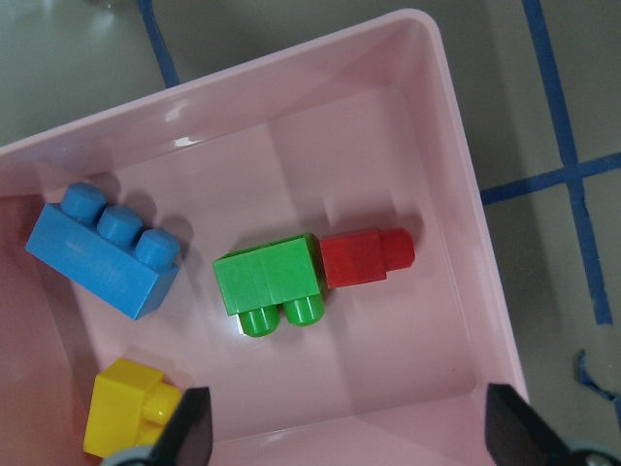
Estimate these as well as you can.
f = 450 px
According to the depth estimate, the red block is eleven inches from the camera.
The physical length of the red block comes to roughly two inches.
